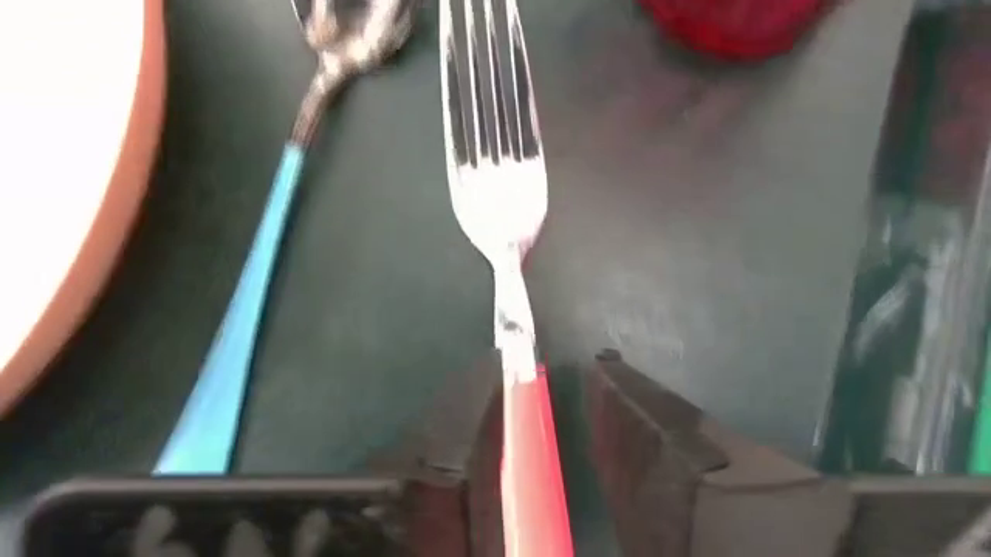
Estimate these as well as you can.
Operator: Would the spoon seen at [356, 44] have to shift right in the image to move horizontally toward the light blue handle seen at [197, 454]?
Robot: no
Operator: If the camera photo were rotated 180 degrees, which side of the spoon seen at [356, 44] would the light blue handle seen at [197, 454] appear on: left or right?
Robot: right
